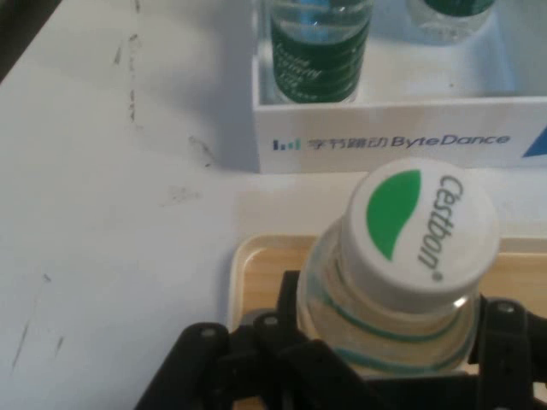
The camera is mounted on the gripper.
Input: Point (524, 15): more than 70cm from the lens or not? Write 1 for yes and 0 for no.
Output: 0
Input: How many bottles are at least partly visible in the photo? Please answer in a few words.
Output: Three bottles
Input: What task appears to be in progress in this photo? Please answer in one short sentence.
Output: A black gripper appears to be grasping a bottle in order to pick it up or put it down.
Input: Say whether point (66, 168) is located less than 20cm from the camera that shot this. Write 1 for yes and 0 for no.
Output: 0
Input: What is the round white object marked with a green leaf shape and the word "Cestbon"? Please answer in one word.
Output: Cap
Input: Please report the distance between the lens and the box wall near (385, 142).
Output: 32.7cm.
